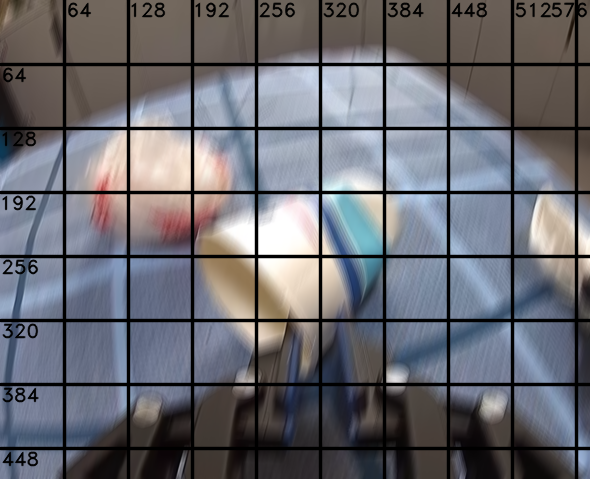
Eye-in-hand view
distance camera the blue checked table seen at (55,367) Around 0.146 meters
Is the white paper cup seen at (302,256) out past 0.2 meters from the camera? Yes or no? No
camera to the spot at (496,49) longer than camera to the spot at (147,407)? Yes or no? Yes
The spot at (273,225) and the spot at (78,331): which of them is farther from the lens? The spot at (78,331)
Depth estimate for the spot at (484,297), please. Around 0.165 meters
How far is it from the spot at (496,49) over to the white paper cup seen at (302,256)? Around 1.259 meters
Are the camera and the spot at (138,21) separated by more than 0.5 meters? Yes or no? Yes
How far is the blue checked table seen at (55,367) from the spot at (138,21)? Around 1.249 meters
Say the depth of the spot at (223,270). Around 0.143 meters
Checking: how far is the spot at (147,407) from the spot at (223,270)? Around 0.083 meters
